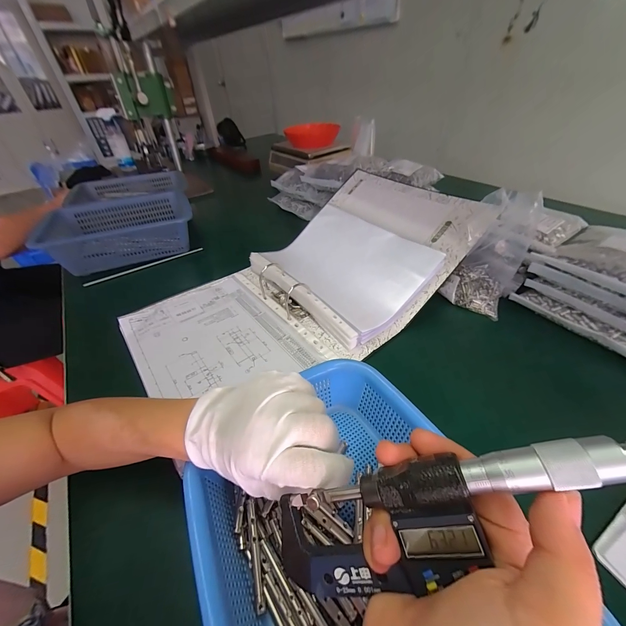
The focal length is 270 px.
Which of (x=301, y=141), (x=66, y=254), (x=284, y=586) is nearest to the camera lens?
(x=284, y=586)

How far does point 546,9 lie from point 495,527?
5.474 ft

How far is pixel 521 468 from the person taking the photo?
11.7 cm

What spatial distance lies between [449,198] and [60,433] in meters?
0.65

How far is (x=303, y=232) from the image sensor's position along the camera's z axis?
60.6cm

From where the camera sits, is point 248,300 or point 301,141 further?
point 301,141

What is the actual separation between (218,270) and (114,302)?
222 mm

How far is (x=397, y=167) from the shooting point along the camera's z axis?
0.73 metres

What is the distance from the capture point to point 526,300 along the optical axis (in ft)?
1.46

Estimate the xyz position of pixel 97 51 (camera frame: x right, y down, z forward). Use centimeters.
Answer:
(-141.6, -171.6, 174.7)

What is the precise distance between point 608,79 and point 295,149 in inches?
55.64

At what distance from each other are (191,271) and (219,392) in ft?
1.59

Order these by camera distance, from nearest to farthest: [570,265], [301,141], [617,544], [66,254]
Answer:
[617,544], [570,265], [66,254], [301,141]

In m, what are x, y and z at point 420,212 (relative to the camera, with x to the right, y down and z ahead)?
(0.215, -0.199, 0.529)

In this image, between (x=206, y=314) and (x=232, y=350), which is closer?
(x=232, y=350)

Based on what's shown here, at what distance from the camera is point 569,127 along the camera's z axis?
1.31m

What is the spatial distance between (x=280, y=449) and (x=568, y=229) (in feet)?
1.85

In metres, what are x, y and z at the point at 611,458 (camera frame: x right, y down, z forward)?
(0.120, 0.058, 0.106)

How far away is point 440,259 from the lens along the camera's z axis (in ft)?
1.45

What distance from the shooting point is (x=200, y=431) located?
0.20 m

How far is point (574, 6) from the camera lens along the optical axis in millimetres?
963

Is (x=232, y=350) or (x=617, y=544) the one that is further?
(x=232, y=350)

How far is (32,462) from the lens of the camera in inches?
8.96
